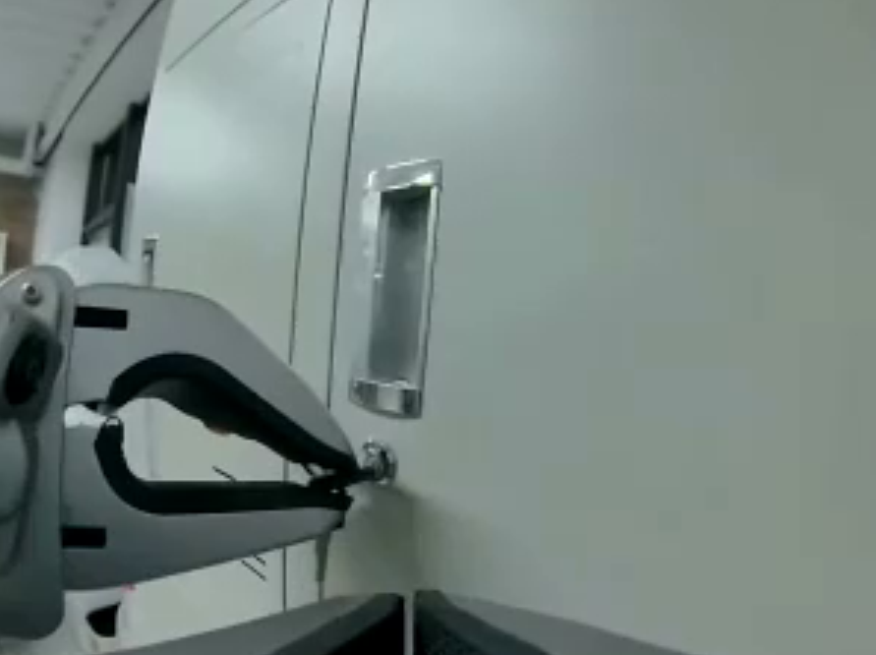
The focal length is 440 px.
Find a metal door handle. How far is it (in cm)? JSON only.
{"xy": [402, 193], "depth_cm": 18.5}
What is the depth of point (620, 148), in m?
0.129
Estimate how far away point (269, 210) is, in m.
0.247
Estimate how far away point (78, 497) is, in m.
0.110
